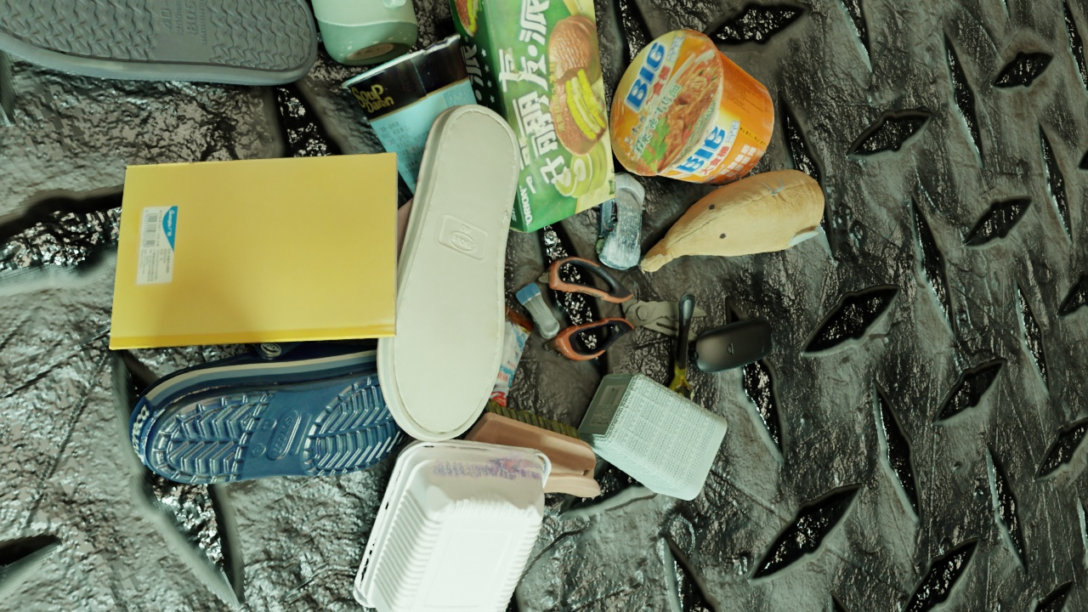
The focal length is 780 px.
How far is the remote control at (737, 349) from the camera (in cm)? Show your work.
Opposite edges: (694, 355), (772, 335)
True size across the line of sight ≈ 9.2 cm
Size in the image = sqrt((772 - 694)^2 + (355 - 335)^2) = 81 px
Distance from the camera = focal length * true size / size in the image = 780 * 9.2 / 81 = 88.6 cm
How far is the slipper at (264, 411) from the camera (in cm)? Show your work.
Opposite edges: (131, 444), (399, 426)
True size across the line of sight ≈ 21.0 cm
Size in the image = sqrt((399 - 131)^2 + (444 - 426)^2) = 269 px
Distance from the camera = focal length * true size / size in the image = 780 * 21.0 / 269 = 60.9 cm
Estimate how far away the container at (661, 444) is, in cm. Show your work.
Opposite edges: (591, 401), (711, 467)
True size across the line of sight ≈ 13.8 cm
Size in the image = sqrt((711 - 591)^2 + (467 - 401)^2) = 137 px
Distance from the camera = focal length * true size / size in the image = 780 * 13.8 / 137 = 78.6 cm
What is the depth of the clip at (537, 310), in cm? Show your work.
Opposite edges: (523, 286), (555, 335)
True size across the line of sight ≈ 5.7 cm
Size in the image = sqrt((555 - 523)^2 + (335 - 286)^2) = 59 px
Distance from the camera = focal length * true size / size in the image = 780 * 5.7 / 59 = 75.4 cm
